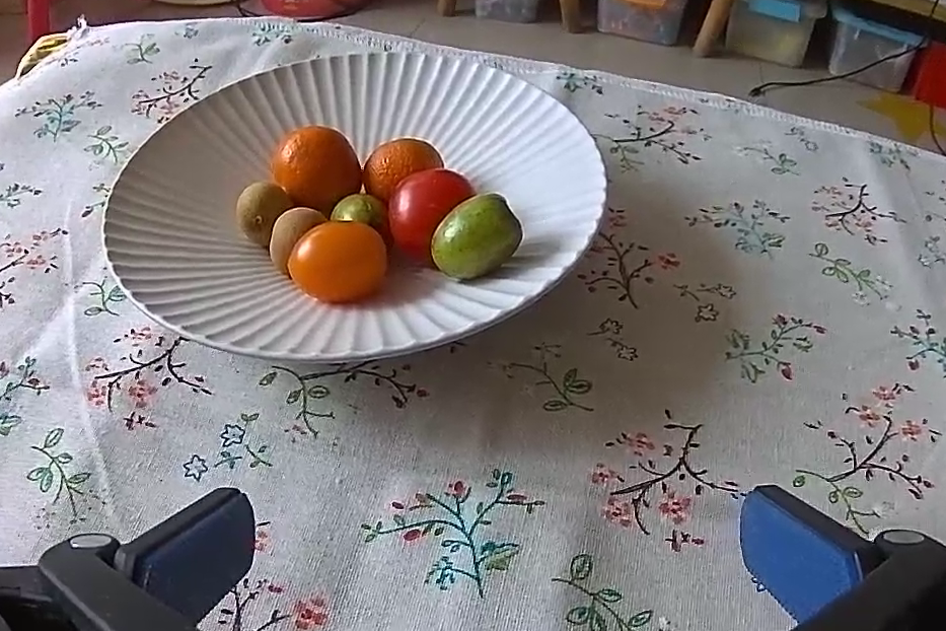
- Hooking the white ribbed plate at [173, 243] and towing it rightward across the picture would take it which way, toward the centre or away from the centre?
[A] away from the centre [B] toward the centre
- B
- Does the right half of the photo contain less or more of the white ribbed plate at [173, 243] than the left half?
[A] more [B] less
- B
